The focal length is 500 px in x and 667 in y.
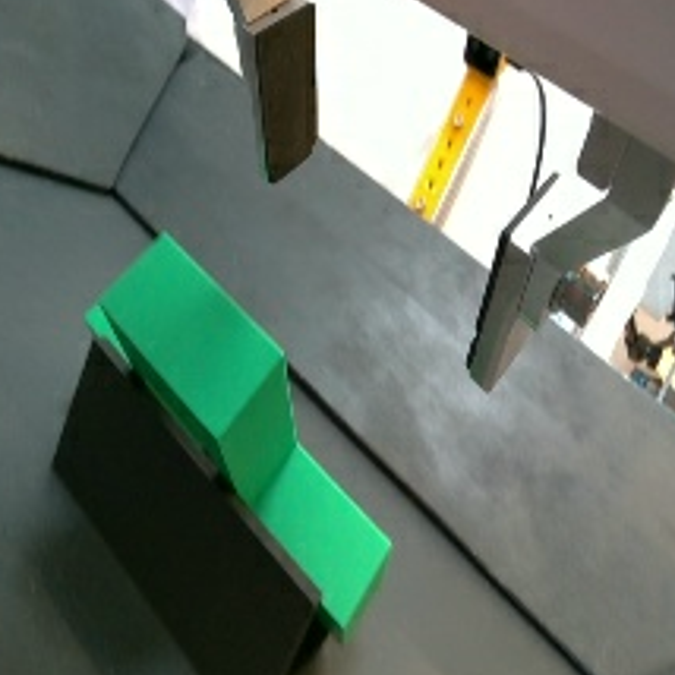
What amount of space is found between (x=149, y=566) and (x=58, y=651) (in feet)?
0.121

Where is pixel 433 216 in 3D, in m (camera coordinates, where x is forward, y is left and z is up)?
(0.564, -0.110, 0.104)

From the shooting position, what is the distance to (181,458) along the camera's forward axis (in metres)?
0.181

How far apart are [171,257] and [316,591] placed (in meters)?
0.101

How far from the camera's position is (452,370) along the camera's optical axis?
434 mm

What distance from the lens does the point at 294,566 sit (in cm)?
16.6

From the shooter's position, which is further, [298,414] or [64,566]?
[298,414]

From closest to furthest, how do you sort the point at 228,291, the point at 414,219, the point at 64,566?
the point at 64,566 < the point at 228,291 < the point at 414,219

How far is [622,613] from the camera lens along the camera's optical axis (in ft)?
1.146

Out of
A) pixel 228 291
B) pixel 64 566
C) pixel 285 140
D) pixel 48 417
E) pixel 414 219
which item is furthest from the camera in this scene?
pixel 414 219

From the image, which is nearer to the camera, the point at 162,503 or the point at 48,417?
the point at 162,503

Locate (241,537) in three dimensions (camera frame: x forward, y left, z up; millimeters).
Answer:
(170, 33, -52)

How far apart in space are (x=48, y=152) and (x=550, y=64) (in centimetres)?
48.7

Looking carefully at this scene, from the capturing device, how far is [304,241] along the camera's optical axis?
0.493 m

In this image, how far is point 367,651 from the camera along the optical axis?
0.235 metres

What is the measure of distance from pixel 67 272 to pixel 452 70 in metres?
0.450

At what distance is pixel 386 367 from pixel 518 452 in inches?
4.80

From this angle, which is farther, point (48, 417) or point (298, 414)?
point (298, 414)

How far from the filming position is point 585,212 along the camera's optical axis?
9.1cm

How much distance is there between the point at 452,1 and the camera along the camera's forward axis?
0.234ft

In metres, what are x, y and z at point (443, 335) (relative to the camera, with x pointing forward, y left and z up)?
(0.450, -0.097, 0.001)

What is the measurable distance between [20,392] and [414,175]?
47.4cm

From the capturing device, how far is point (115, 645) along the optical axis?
6.62 inches
